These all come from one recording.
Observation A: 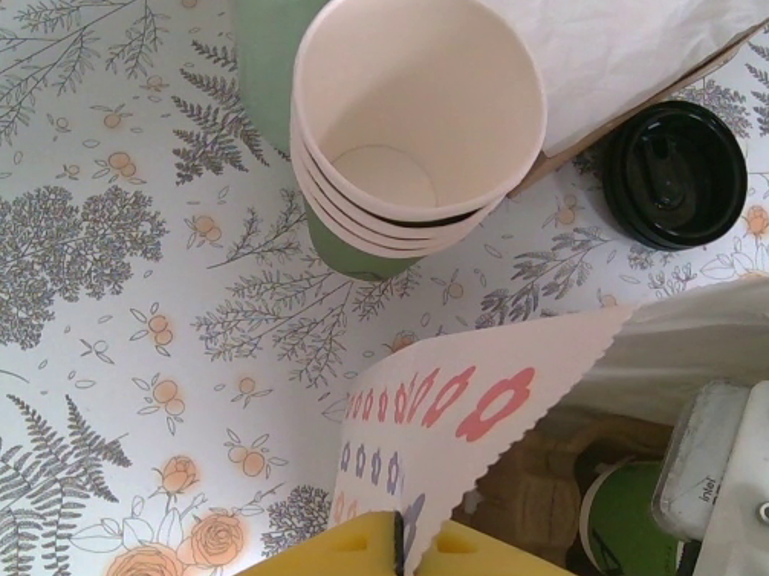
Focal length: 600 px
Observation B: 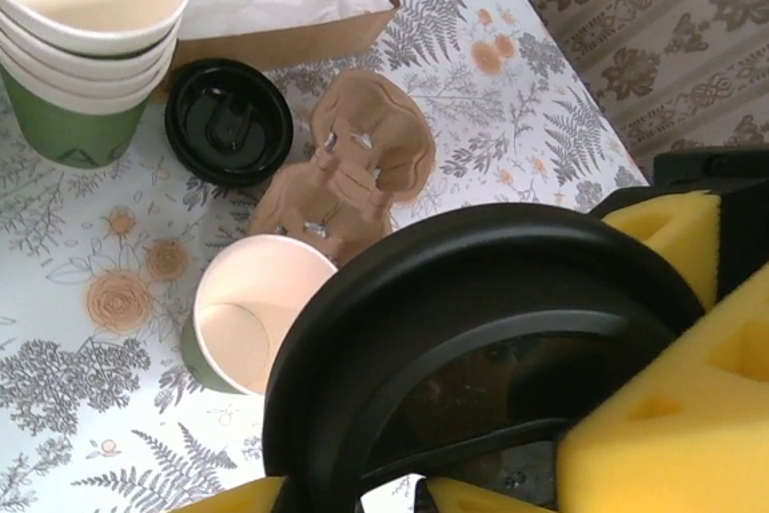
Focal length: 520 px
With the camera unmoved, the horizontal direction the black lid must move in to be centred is right.
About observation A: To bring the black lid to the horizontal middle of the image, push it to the left.
